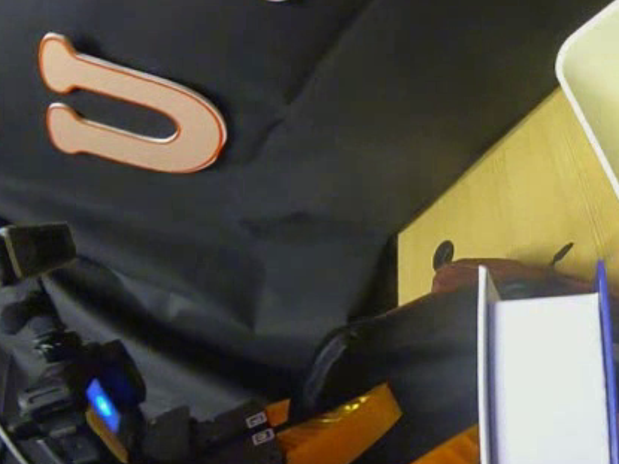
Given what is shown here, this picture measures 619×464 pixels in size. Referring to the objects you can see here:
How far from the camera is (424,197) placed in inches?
29.98

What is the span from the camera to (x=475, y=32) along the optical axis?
1.490ft

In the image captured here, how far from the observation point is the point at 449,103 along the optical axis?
0.56 metres

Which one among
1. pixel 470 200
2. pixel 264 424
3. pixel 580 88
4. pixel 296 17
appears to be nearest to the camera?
pixel 264 424

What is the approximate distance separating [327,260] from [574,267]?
1.605 ft

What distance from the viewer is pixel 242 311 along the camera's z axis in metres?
0.89

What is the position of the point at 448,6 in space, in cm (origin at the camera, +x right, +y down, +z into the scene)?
(11.9, -26.0, 42.6)

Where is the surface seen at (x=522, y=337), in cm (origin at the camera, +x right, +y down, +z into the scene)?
(5.0, 3.0, 10.5)

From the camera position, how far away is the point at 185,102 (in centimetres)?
57.3

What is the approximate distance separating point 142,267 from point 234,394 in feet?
1.01

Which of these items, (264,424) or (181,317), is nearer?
(264,424)

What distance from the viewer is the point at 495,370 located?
0.11 meters

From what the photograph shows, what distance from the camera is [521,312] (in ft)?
0.35

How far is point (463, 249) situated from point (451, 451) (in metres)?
0.59

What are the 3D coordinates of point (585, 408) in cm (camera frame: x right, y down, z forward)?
(5.8, 4.7, 8.9)

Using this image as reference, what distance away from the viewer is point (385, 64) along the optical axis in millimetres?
507

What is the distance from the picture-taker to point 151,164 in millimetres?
713

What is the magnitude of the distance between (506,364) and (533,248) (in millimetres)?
482

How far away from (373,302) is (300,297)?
5.31 inches

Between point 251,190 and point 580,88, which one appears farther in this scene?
point 251,190

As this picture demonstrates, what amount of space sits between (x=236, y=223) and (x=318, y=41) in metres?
0.46

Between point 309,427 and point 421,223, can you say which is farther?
point 421,223

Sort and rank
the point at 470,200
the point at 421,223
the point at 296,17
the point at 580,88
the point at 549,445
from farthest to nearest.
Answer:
1. the point at 421,223
2. the point at 470,200
3. the point at 296,17
4. the point at 580,88
5. the point at 549,445
